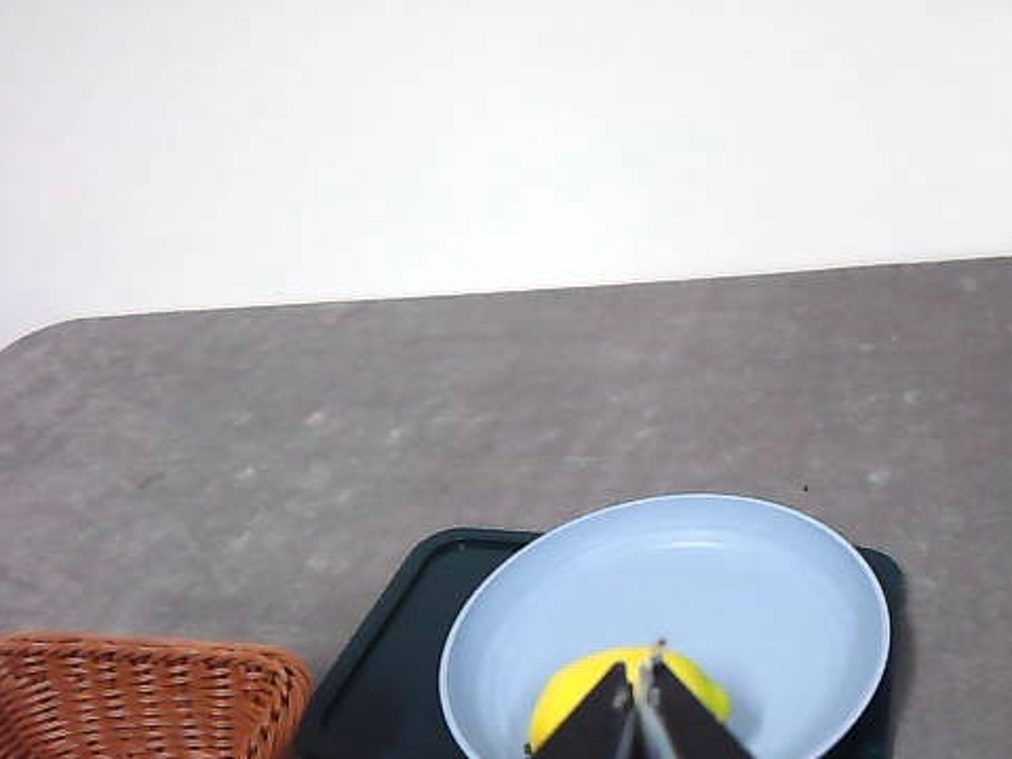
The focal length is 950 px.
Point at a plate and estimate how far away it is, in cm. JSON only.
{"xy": [751, 589], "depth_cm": 46.5}
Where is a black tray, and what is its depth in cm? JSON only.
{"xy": [376, 726], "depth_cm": 44.9}
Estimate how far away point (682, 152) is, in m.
0.744
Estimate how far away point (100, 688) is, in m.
0.439
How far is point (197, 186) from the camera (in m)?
0.863
